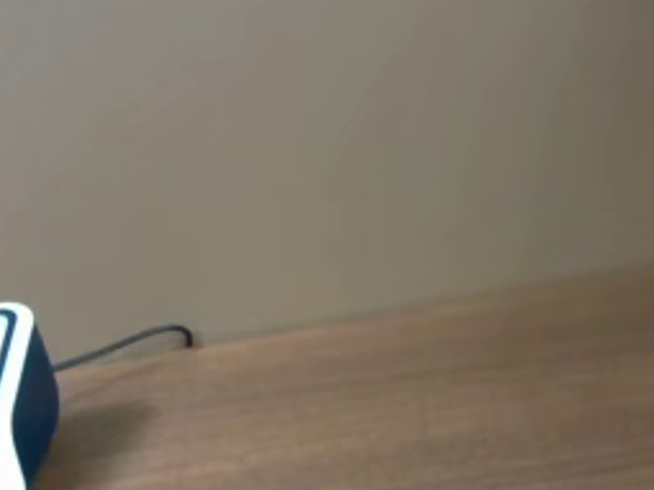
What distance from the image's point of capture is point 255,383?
56.2cm

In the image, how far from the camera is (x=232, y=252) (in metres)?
0.62

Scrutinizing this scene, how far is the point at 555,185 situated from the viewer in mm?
597

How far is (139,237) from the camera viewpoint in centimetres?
61.4

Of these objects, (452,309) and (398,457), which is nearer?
(398,457)

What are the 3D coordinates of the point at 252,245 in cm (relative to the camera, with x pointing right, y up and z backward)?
(-5.3, -0.1, -61.4)

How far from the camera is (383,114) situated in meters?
0.58

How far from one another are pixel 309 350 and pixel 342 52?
0.677 feet

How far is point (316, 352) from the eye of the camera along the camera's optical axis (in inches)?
23.21

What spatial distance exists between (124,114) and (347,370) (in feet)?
0.75

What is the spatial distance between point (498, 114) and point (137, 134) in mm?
249

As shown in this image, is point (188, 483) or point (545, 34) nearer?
point (188, 483)

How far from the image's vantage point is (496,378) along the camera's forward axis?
1.655 feet

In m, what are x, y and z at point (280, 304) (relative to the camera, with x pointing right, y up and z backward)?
(-0.033, -0.045, -0.630)

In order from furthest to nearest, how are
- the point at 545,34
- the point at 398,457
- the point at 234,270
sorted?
the point at 234,270 → the point at 545,34 → the point at 398,457

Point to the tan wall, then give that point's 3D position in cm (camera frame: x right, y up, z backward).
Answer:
[355,67], at (2.0, 11.8, -57.2)

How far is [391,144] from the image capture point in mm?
589

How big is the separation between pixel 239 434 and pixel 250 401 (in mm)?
39

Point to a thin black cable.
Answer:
[121, 345]
